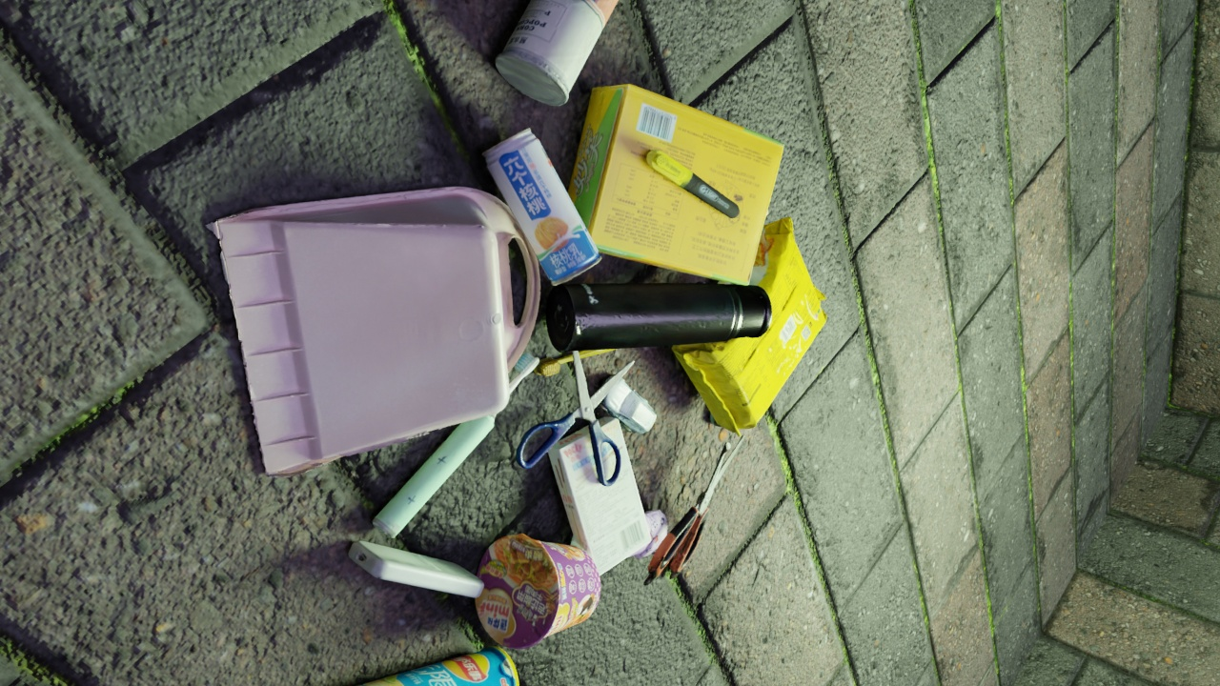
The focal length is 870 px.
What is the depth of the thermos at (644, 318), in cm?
92.5
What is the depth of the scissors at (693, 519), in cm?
109.2
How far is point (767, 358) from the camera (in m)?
1.040
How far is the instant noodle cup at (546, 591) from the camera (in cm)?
91.5
